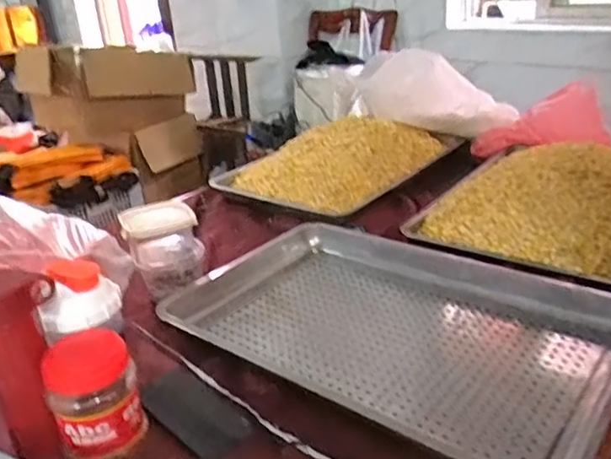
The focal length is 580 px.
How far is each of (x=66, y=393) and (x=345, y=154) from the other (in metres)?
0.939

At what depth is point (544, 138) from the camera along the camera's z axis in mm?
1666

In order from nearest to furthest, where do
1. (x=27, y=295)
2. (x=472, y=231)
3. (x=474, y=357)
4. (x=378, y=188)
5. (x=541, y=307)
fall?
(x=27, y=295) → (x=474, y=357) → (x=541, y=307) → (x=472, y=231) → (x=378, y=188)

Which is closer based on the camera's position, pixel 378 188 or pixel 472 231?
pixel 472 231

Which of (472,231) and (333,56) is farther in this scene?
(333,56)

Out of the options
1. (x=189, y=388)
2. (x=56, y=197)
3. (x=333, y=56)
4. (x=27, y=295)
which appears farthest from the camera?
(x=333, y=56)

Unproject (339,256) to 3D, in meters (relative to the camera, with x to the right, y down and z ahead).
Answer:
(0.064, 0.052, 1.100)

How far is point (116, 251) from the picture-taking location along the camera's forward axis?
3.288 ft

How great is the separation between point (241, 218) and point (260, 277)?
322mm

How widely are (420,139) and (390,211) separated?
32.2 centimetres

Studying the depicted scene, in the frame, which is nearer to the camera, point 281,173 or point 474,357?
point 474,357

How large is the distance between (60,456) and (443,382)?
1.531 feet

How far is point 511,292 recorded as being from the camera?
915 millimetres

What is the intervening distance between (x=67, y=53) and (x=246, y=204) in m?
1.690

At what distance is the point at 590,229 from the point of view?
992 millimetres

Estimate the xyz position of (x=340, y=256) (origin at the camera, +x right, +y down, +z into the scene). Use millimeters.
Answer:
(67, 50, 1101)

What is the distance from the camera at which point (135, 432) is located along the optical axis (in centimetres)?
65.0

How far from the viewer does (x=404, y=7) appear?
9.069 ft

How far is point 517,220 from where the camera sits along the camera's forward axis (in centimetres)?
104.2

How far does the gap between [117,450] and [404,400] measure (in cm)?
34.4

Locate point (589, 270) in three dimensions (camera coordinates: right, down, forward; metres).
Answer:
(0.471, 0.068, 0.968)

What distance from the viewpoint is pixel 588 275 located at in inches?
37.17

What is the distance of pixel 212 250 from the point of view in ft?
3.741
